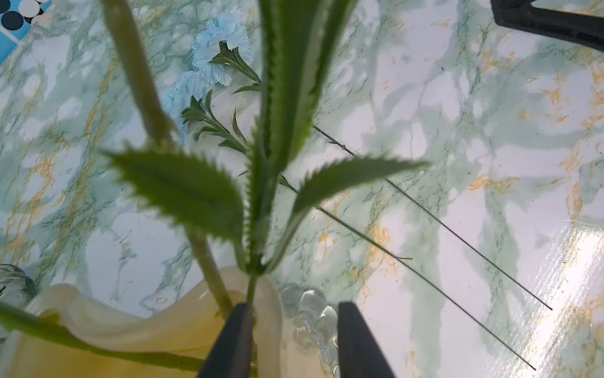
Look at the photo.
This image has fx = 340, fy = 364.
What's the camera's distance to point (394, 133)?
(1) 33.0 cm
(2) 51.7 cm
(1) 33.0 cm
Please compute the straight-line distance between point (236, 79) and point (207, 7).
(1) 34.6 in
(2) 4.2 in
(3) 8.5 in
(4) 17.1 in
(2) 4.2 in
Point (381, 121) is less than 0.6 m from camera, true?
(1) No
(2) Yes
(2) Yes
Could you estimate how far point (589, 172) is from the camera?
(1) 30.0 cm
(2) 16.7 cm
(1) 30.0 cm
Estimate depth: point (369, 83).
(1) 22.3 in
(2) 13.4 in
(2) 13.4 in
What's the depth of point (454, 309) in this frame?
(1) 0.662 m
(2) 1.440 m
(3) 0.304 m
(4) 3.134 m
(3) 0.304 m
